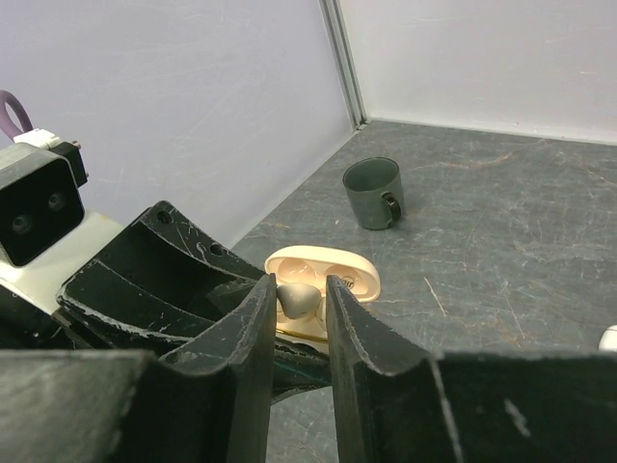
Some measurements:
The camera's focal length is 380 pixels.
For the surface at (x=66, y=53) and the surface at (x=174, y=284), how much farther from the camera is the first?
Just about 316 millimetres.

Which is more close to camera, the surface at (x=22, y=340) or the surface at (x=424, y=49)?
Going with the surface at (x=22, y=340).

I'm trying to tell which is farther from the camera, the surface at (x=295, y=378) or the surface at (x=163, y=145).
My answer is the surface at (x=163, y=145).

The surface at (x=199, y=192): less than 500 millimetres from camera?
no

